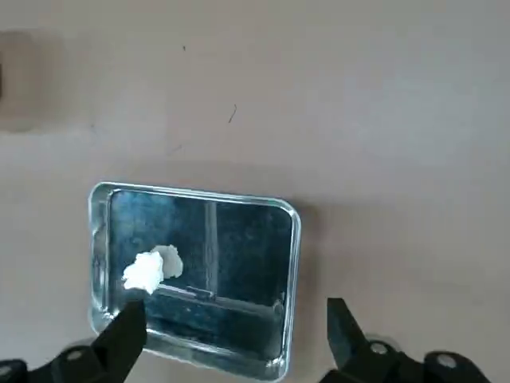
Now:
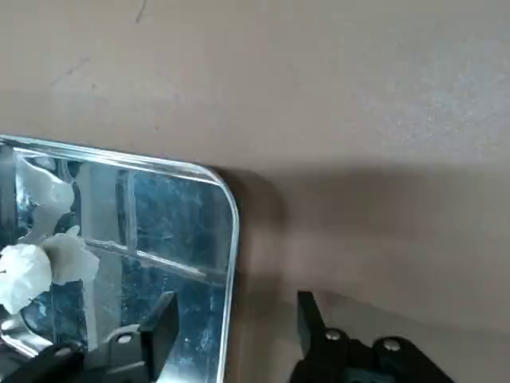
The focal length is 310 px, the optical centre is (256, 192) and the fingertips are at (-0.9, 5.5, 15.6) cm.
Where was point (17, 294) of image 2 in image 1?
[153, 282]
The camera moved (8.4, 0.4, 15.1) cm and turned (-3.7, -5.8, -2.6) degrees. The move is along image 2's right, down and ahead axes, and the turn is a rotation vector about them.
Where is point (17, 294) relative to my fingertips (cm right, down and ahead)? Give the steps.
Match in image 1: (153, 282)
Lens distortion: small
Without the rotation = (153, 282) rotated by (3.7, 5.8, 2.6) degrees = (185, 255)
Parallax in x = 185 - 17 = 168 px
Pixels from centre = 185 - 256 = -71 px
Depth = (focal length · move right - pixels from centre · move ahead) / parallax = (310 · 8.4 - (-71) · 15.1) / 168 = (2604 - (-1072.1)) / 168 = 3676.1 / 168 = 21.9 cm
Right of the camera = (x - centre x) · depth / focal length = (17 - 256) · 21.9 / 310 = -16.9 cm
Down from the camera = (y - centre y) · depth / focal length = (294 - 192) · 21.9 / 310 = 7.2 cm
From the fingertips = (right, down, depth) - fingertips = (-16.9, 7.2, 21.9) - (-0.9, 5.5, 15.6) = (-16.0, 1.7, 6.3) cm
Between the fingers? no
